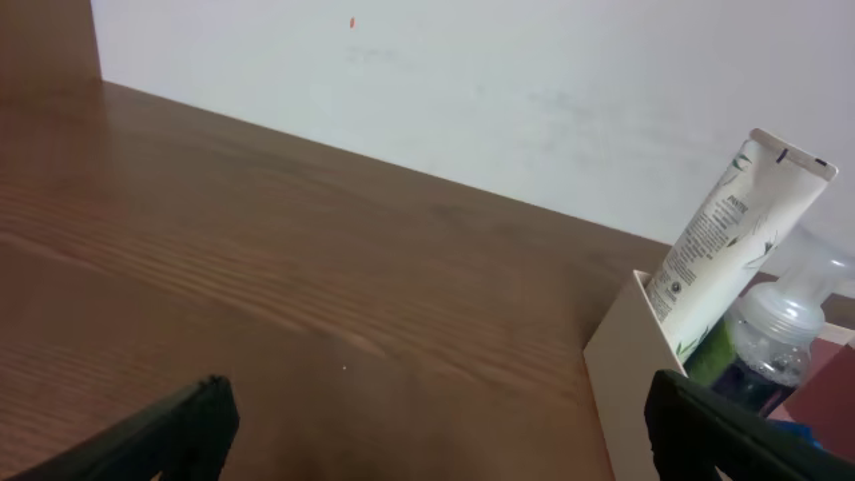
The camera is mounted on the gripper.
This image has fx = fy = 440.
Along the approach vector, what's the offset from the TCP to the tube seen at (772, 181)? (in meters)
Estimated 0.168 m.
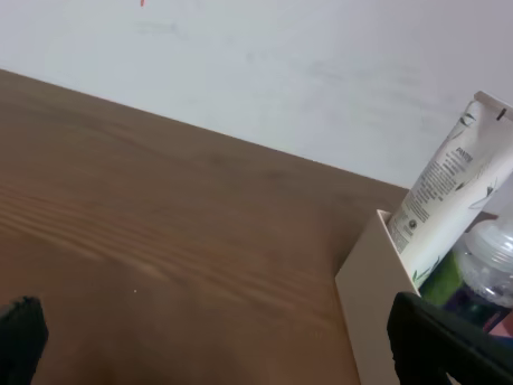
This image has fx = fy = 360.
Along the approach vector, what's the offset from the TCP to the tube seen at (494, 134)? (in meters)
Estimated 0.167 m.
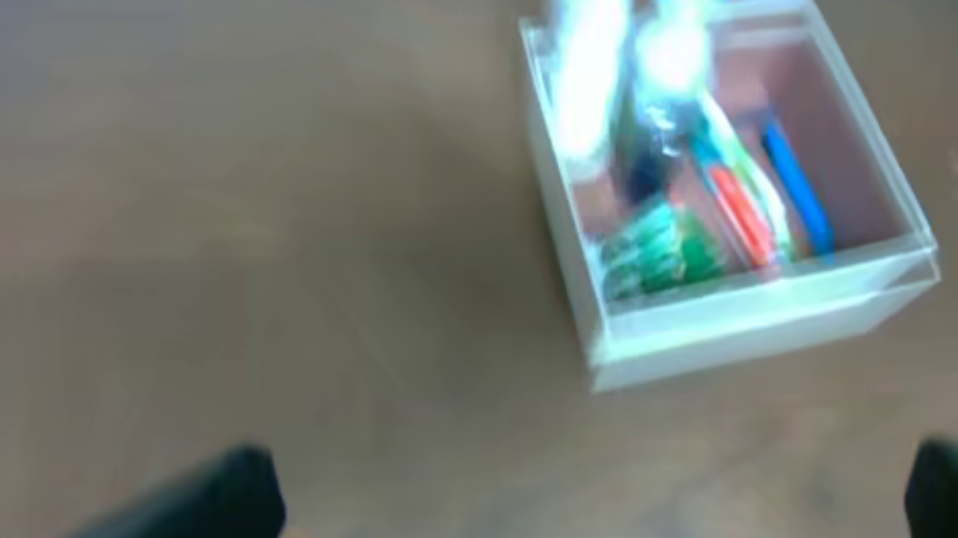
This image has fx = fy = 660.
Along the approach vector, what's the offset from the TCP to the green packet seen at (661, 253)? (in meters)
Estimated 0.290 m.
